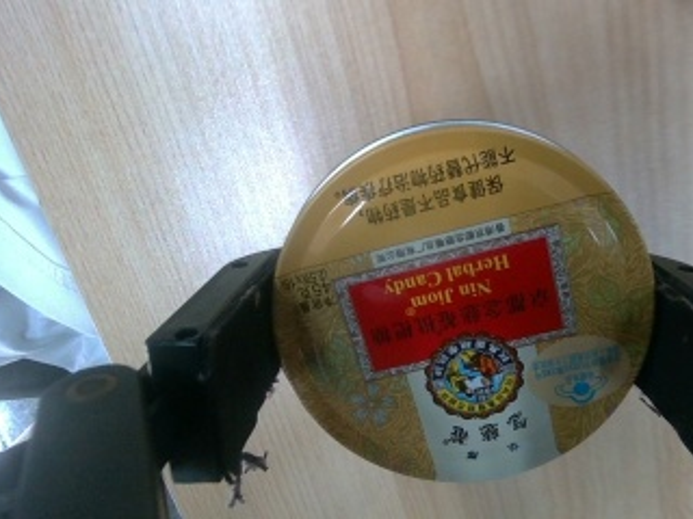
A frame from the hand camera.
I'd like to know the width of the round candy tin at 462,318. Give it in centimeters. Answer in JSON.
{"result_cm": 6.7}

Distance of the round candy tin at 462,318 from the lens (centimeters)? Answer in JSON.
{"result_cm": 8.2}

